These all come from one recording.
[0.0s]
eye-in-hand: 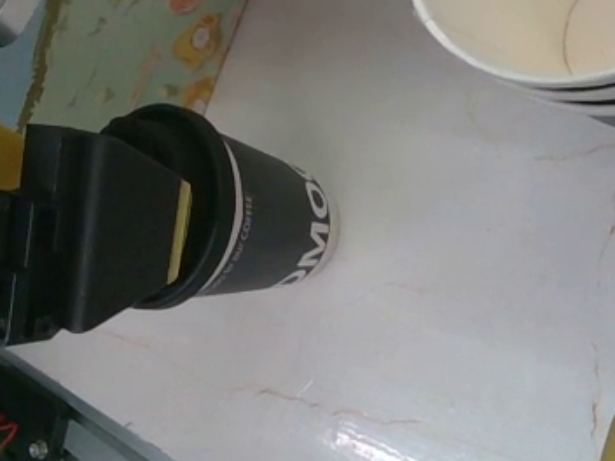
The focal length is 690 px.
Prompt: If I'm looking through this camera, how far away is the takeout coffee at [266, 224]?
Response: 0.295 metres

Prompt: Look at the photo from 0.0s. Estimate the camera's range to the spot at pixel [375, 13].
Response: 0.363 metres

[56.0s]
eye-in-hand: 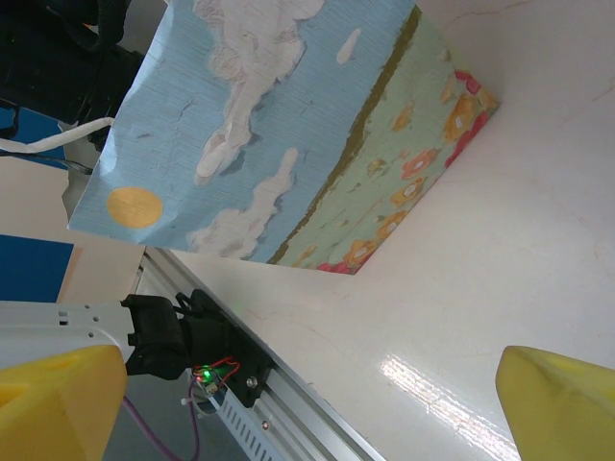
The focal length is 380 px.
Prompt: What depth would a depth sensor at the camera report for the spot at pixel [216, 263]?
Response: 0.572 metres

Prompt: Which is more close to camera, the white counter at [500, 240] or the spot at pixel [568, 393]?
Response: The spot at pixel [568, 393]

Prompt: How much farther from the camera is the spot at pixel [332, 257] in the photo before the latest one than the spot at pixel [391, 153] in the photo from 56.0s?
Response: 0.089 metres

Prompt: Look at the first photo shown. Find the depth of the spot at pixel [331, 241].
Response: 0.359 metres

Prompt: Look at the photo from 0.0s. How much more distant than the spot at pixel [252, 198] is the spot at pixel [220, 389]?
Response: 0.123 metres

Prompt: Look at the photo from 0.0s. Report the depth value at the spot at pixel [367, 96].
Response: 0.362 metres

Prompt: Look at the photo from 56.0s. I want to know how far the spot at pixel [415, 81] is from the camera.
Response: 0.246 metres

